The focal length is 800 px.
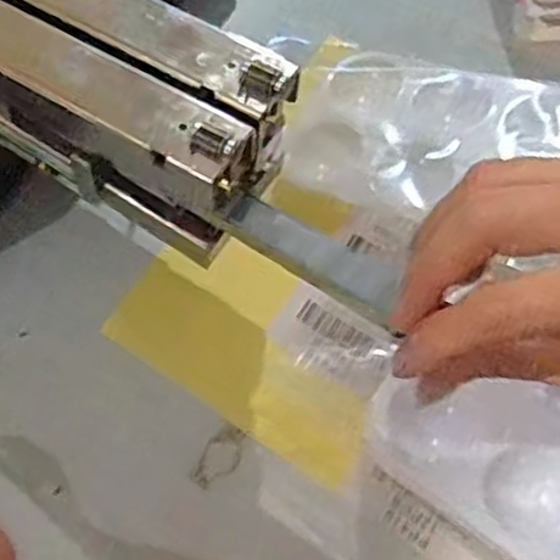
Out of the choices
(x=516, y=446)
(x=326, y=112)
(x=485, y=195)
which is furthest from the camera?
(x=326, y=112)

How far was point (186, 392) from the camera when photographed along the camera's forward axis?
0.342m

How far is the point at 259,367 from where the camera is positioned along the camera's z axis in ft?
1.140

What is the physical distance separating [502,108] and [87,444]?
0.751ft

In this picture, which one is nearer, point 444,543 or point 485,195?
point 485,195

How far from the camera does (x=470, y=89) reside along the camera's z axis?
37.9cm

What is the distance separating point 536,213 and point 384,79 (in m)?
0.173

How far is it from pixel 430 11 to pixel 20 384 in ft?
0.947

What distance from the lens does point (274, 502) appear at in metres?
0.332

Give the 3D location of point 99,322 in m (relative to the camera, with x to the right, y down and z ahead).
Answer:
(-0.081, 0.019, 0.349)

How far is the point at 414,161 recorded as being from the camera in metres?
0.367

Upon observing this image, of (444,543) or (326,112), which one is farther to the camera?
(326,112)

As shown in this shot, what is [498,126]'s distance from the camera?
365 millimetres

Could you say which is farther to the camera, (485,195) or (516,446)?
(516,446)

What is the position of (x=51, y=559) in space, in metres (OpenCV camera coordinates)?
(-0.091, 0.111, 0.308)

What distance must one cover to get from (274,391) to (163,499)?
0.212 ft

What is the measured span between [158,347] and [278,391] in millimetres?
54

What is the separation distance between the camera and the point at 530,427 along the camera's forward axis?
0.322 meters

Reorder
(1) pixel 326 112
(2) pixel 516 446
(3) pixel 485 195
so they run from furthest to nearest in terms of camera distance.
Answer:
(1) pixel 326 112
(2) pixel 516 446
(3) pixel 485 195

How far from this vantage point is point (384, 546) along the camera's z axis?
1.081 ft

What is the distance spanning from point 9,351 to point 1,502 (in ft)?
0.215

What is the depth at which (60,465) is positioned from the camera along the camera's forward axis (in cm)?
32.3

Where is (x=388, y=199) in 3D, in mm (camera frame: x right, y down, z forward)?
(44, -35, 357)
